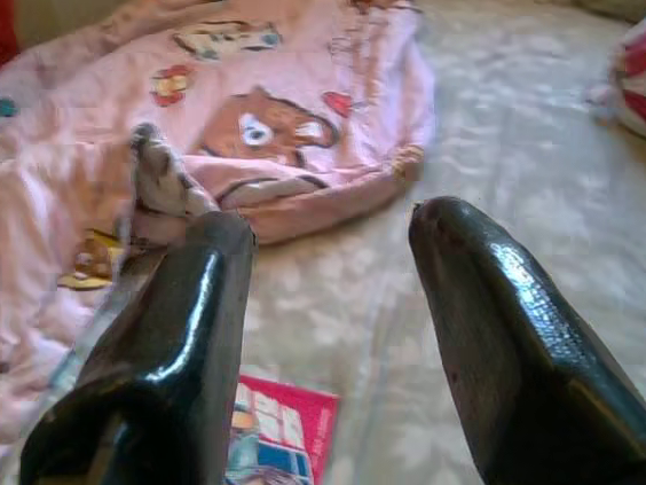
[request] What is the depth value of the spot at (20,313)? Use mm. Digits only.
[reply] 408
[request] Need depth of the spot at (262,150) from the camera. Use mm. Digits only.
[reply] 629
[request] the depth at the spot at (280,322)? Use mm. Digits only.
[reply] 449
[request] Please tell me the depth of the spot at (233,165) as seen from the camera. Use mm. Digits only.
[reply] 525
[request] Give the depth of the spot at (138,134) relative to the camera. Use mm. Digits only.
[reply] 461
